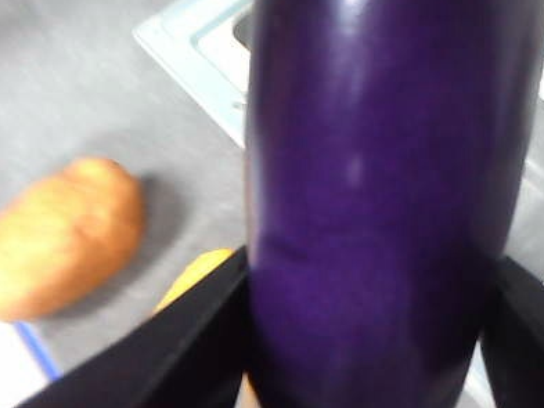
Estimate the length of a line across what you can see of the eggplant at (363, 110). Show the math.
Actual span ≈ 4.0 cm
Endpoints: (248, 103), (531, 121)
Apparent span = sqrt((531 - 248)^2 + (121 - 103)^2) = 284 px
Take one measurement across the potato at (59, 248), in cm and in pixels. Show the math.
Actual span ≈ 6.0 cm
Endpoints: (21, 195), (89, 290)
Apparent span = sqrt((89 - 21)^2 + (290 - 195)^2) = 117 px
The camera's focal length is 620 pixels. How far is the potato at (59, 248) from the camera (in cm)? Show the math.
Distance from the camera = focal length * actual span / apparent span = 620 * 6.0 / 117 = 31.8 cm
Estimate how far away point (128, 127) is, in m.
0.387
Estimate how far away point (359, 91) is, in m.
0.076
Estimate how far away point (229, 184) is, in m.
0.362
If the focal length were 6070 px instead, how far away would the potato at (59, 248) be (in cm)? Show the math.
Distance from the camera = focal length * actual span / apparent span = 6070 * 6.0 / 117 = 311.3 cm
